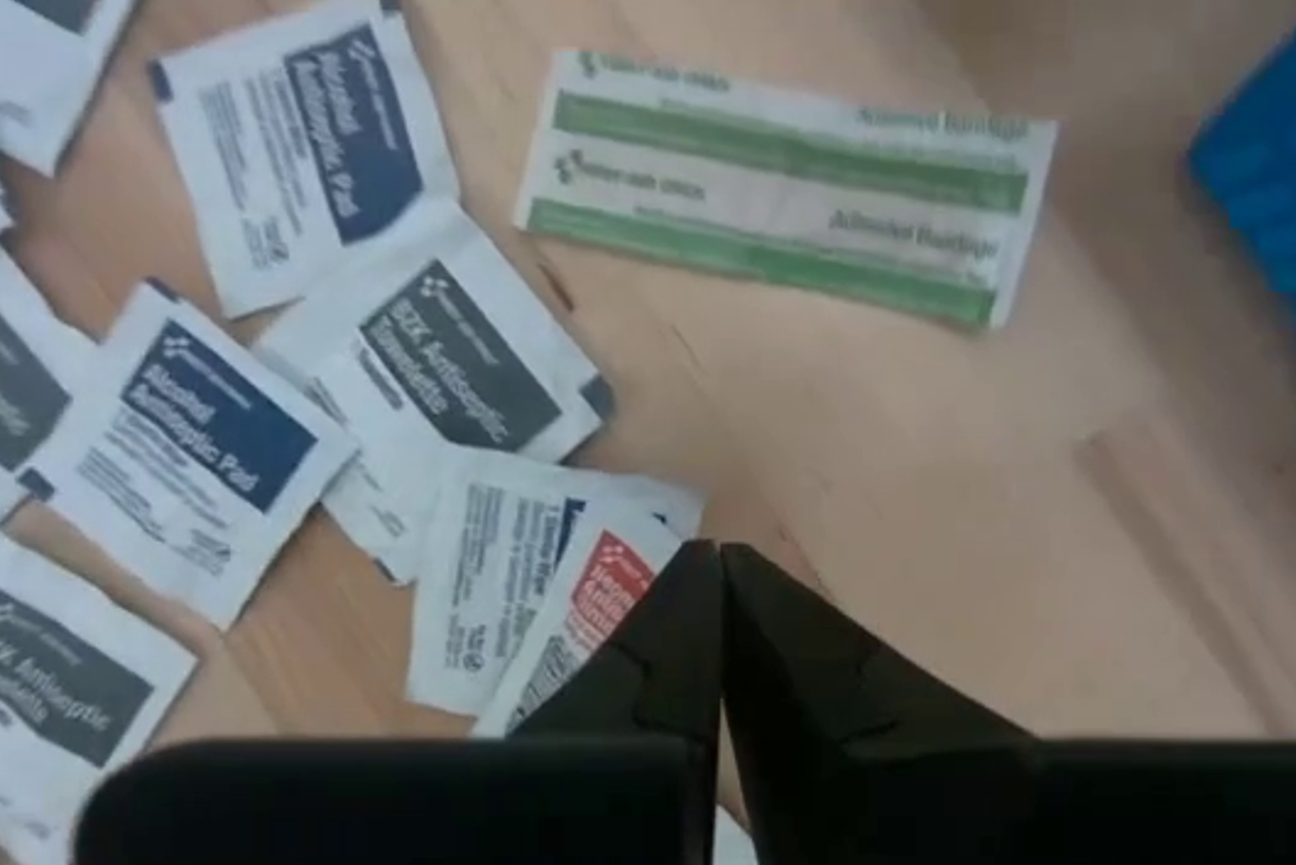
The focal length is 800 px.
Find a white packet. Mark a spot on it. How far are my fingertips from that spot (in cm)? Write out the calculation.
Where the fingertips would meet: at (717, 572), depth ≈ 10.9 cm
White packet: at (295, 101), depth ≈ 14.9 cm
Forward = object depth - fingertip depth = 14.9 - 10.9 = 4.0 cm
Right of the fingertips ≈ -7.5 cm
Down from the fingertips ≈ -8.1 cm
Total distance = √(forward² + right² + down²) = √(4.0² + (-7.5)² + (-8.1)²) = 11.7 cm
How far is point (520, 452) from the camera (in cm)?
14.6
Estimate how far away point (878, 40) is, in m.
0.140
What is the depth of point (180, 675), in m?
0.155
